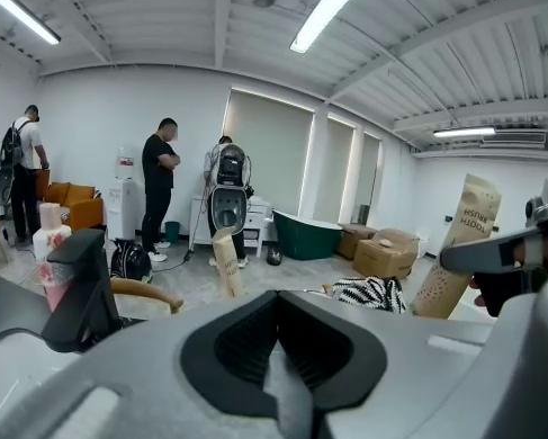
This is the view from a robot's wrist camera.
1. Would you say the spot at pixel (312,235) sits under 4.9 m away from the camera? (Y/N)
Y
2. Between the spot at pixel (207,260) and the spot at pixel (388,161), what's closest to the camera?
the spot at pixel (207,260)
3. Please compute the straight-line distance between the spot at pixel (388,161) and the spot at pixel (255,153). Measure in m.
~3.16 m
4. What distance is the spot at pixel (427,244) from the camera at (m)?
~3.30 m
